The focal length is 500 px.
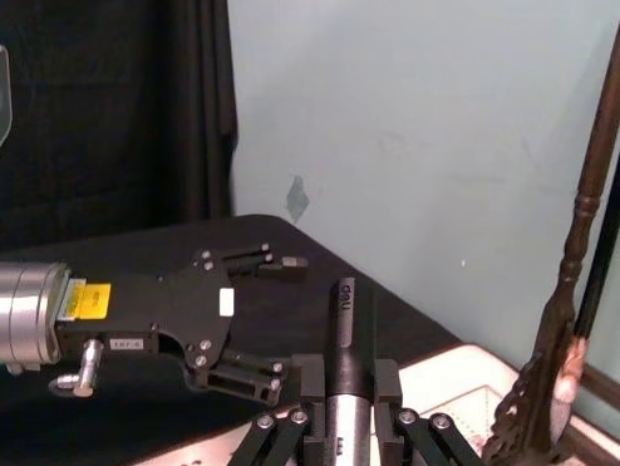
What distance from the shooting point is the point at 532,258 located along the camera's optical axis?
0.433 m

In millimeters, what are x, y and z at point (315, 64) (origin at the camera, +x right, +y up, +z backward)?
(8, 234, -680)

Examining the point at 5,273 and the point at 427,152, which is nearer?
the point at 5,273

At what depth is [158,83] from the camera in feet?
2.889

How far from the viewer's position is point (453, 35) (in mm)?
469

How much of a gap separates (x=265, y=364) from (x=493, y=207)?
0.288 m

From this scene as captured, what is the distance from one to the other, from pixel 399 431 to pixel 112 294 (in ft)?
0.672

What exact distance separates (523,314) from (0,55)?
434 millimetres

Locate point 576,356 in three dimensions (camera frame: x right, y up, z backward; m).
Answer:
(0.152, -0.070, -0.275)

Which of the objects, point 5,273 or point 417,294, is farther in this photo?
point 417,294

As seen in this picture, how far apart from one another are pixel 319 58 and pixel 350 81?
8.1 cm

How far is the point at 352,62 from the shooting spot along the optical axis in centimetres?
61.0

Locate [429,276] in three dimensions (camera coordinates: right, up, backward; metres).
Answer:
(0.134, -0.049, -0.548)

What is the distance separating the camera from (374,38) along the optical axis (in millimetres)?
568

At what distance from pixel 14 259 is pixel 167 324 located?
459 mm

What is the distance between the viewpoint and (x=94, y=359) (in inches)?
10.71

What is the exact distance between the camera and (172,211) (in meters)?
0.978

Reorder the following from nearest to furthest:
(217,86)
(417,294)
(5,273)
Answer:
(5,273) < (417,294) < (217,86)

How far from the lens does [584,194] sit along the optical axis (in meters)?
0.273

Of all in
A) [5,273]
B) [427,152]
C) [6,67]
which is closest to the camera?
[6,67]

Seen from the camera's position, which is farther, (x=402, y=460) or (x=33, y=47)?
(x=33, y=47)

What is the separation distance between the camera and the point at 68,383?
263 millimetres

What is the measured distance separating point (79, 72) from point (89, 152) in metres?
0.131
